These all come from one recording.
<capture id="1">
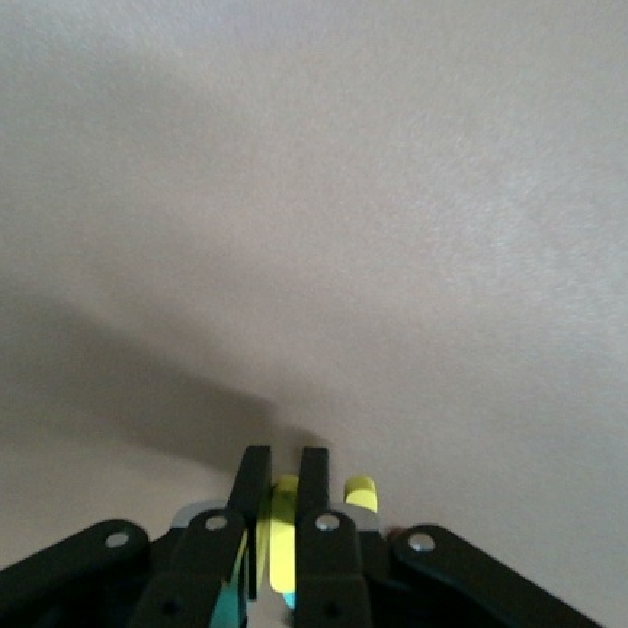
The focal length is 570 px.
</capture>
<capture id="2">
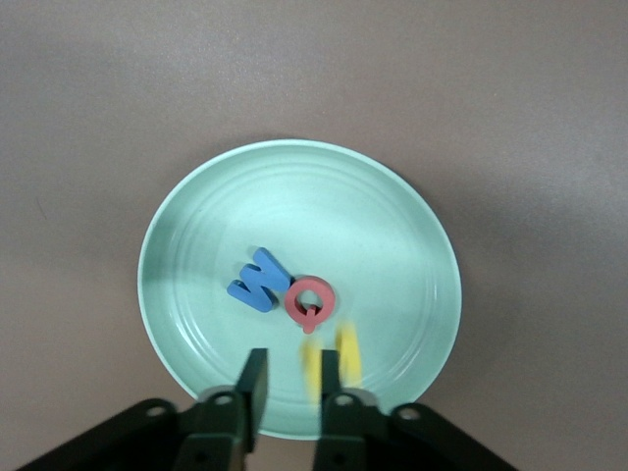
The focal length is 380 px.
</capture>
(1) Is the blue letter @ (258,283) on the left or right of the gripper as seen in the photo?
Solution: left
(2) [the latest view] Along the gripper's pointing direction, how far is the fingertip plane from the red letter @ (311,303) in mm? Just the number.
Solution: 94
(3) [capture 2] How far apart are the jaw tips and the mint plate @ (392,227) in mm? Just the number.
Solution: 117
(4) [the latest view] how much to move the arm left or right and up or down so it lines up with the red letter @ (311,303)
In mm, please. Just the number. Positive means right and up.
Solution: (6, 11)
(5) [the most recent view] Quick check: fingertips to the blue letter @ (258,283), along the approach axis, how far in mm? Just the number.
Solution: 88
